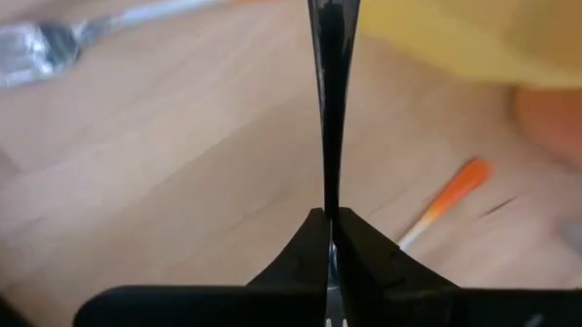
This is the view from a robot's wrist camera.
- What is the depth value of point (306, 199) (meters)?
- 0.205 m
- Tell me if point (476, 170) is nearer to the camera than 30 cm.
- yes
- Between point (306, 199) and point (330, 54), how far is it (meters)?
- 0.139 m
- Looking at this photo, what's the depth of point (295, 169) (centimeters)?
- 20.0 cm
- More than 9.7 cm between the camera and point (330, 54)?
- no
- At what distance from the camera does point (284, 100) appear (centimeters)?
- 19.1 cm
